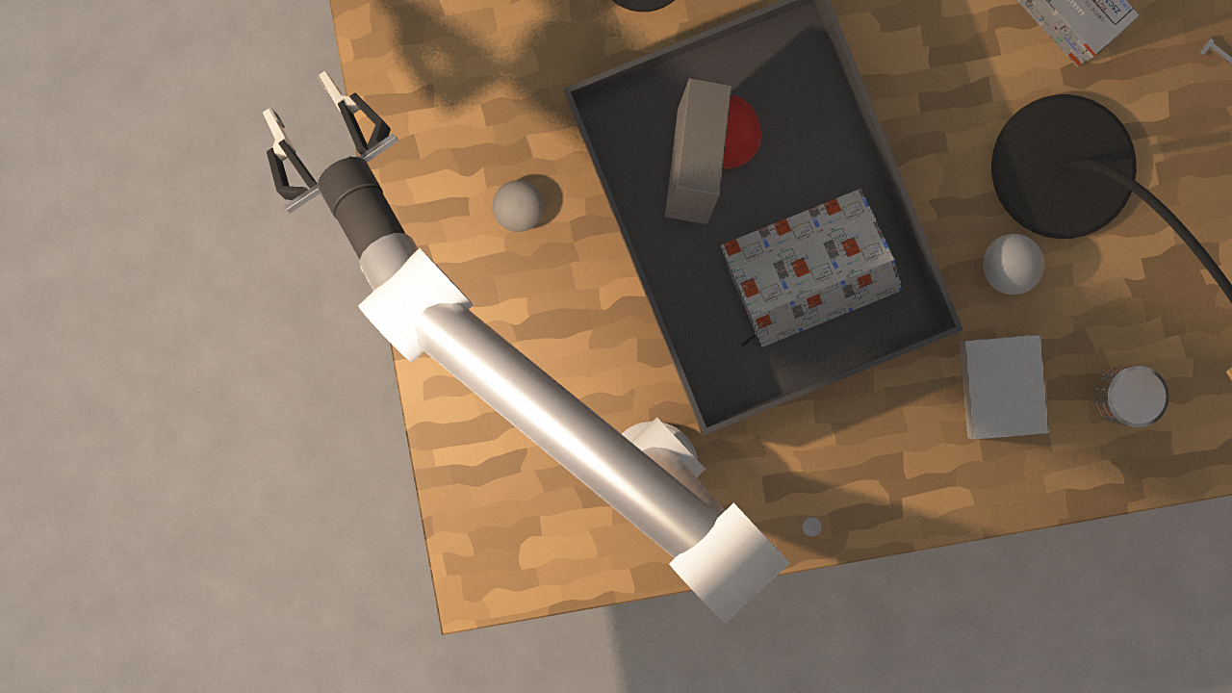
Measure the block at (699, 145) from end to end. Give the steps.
Real size ≈ 14.9 cm
Endpoints: (690, 221), (707, 81)
Size in pixels = √((707 - 690)² + (221 - 81)²) = 141 px
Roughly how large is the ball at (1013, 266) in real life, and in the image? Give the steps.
Real size ≈ 6.5 cm
Endpoints: (1013, 234), (1013, 294)
Size in pixels = 294 - 234 = 60 px
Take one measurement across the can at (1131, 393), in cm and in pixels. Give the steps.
Real size ≈ 6.4 cm
Endpoints: (1131, 366), (1131, 425)
Size in pixels = 425 - 366 = 59 px
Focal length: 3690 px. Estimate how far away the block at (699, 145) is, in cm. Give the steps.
Depth = focal length · real size / size in pixels = 3690 · 14.9 / 141 = 389.9 cm
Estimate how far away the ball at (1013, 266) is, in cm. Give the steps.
Depth = focal length · real size / size in pixels = 3690 · 6.5 / 60 = 399.8 cm
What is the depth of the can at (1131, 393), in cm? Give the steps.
Depth = focal length · real size / size in pixels = 3690 · 6.4 / 59 = 400.3 cm
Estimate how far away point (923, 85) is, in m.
4.07
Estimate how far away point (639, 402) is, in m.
4.07
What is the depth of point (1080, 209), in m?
4.05
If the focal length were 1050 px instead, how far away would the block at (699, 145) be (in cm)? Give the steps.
Depth = focal length · real size / size in pixels = 1050 · 14.9 / 141 = 111.0 cm
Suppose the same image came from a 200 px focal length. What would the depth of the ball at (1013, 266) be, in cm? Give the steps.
Depth = focal length · real size / size in pixels = 200 · 6.5 / 60 = 21.7 cm
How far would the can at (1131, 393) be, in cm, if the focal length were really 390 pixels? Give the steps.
Depth = focal length · real size / size in pixels = 390 · 6.4 / 59 = 42.3 cm
